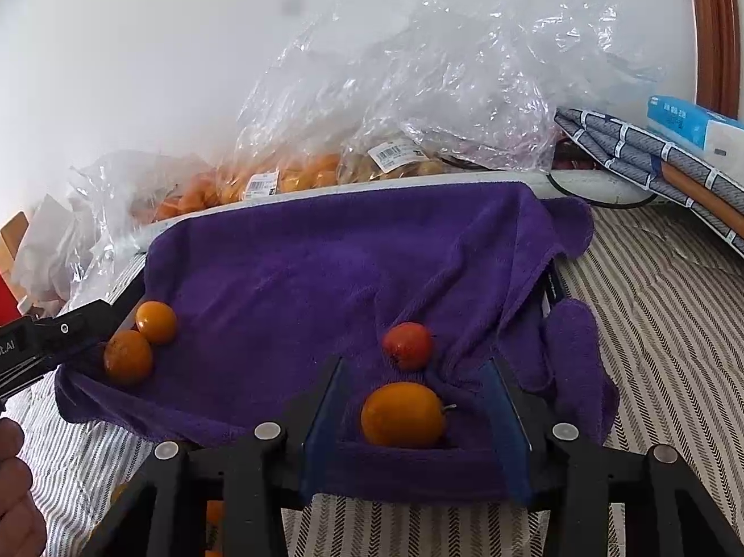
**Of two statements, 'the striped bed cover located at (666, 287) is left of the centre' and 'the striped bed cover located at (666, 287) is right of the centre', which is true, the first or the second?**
the second

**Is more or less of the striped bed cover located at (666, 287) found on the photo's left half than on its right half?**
less

